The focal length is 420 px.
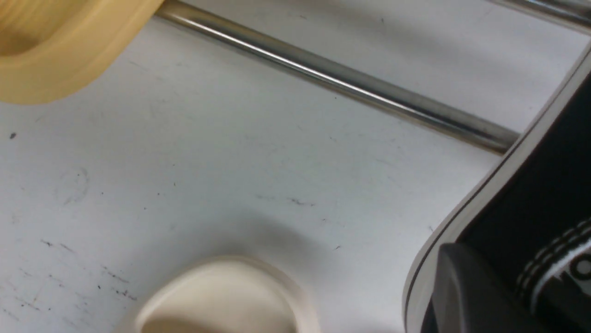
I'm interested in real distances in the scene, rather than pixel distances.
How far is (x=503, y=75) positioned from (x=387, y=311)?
140mm

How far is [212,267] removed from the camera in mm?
214

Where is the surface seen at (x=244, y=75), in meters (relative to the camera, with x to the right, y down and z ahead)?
(-0.035, -0.057, 0.242)

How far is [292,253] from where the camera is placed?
0.23 metres

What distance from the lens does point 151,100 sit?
244mm

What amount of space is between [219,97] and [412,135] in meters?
0.11

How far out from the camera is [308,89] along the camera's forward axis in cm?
23.9

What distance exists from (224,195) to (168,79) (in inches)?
3.03

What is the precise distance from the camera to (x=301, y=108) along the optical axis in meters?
0.24

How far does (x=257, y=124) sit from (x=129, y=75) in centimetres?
8.3

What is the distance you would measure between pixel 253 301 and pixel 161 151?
0.326 feet

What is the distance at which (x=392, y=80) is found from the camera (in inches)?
9.08

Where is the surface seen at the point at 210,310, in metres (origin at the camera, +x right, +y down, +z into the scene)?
(-0.047, 0.069, 0.211)

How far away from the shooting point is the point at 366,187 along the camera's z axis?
0.23 meters

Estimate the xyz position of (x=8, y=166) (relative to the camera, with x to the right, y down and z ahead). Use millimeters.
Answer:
(-174, -4, 247)

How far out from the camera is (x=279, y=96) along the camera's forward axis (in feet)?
0.78

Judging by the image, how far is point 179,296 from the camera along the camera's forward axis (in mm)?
209

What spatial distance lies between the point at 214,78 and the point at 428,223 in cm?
14.5
